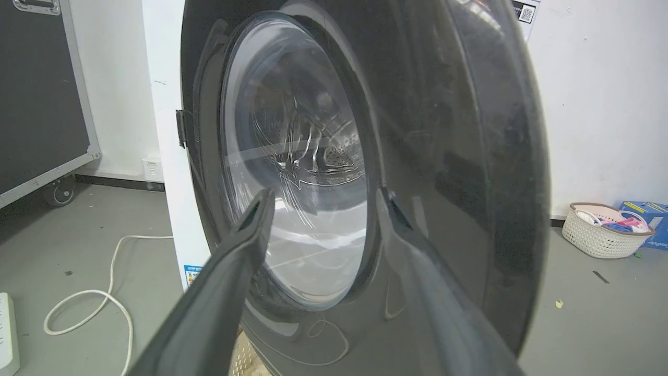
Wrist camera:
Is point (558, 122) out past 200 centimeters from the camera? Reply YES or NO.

NO

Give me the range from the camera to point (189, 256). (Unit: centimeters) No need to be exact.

It's roughly 56 centimeters from the lens.

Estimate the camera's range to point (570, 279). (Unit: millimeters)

It's about 889 millimeters away.

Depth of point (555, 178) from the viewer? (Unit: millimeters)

Depth: 1094 millimeters.

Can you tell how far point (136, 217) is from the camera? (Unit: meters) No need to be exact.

0.94 meters from the camera.

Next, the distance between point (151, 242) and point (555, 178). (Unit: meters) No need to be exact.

About 1.62 meters apart.

